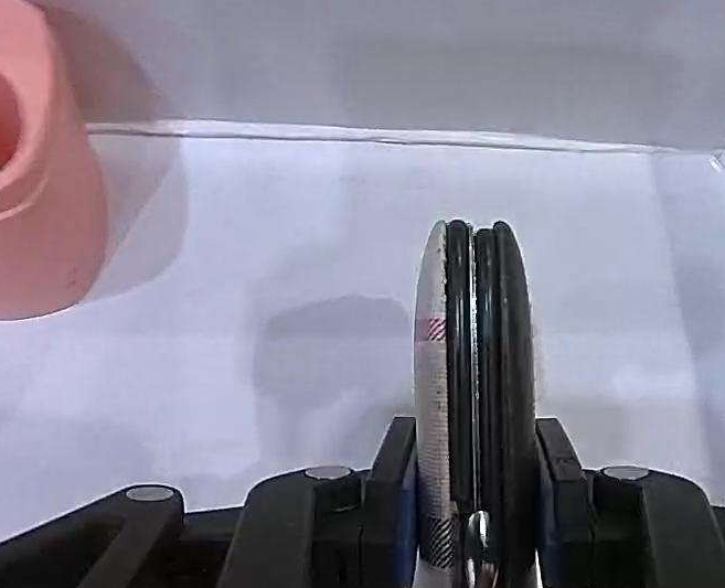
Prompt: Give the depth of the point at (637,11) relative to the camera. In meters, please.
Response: It's roughly 0.176 m from the lens.

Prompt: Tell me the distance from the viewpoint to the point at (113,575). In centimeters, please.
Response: 8.0 cm from the camera.

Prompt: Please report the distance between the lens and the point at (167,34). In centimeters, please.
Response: Roughly 18.0 cm.

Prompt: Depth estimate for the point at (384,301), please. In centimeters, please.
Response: Close to 20.9 cm.

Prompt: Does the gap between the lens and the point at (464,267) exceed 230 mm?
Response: No

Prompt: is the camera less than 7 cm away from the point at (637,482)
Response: No

